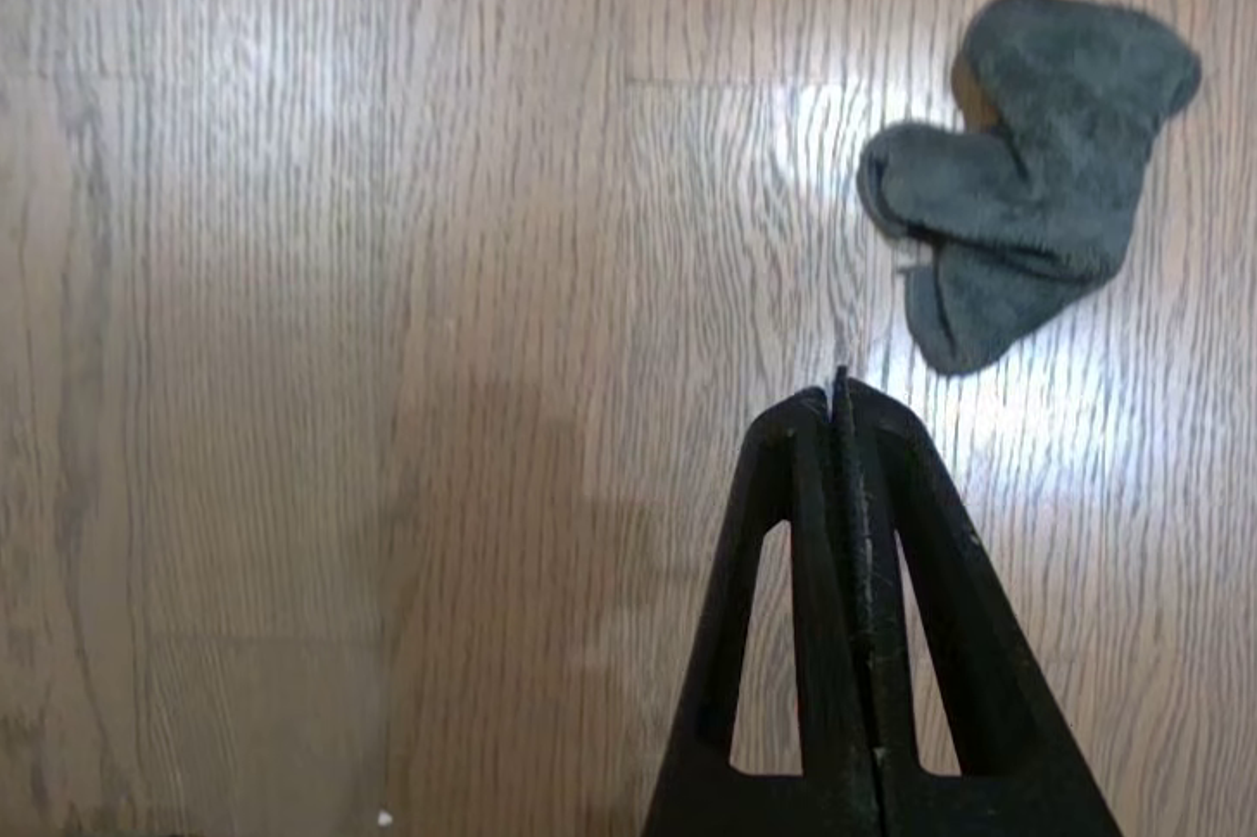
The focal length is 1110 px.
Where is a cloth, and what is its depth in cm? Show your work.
Location: (1024, 171)
Edges: (905, 312), (1151, 16)
Size in the image = sqrt((1151 - 905)^2 + (312 - 16)^2) = 385 px
Physical size ≈ 19.2 cm
Depth = focal length * physical size / size in the image = 1110 * 19.2 / 385 = 55.4 cm
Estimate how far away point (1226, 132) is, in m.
0.576
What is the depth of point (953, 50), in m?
0.577
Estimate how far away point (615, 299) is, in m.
0.583
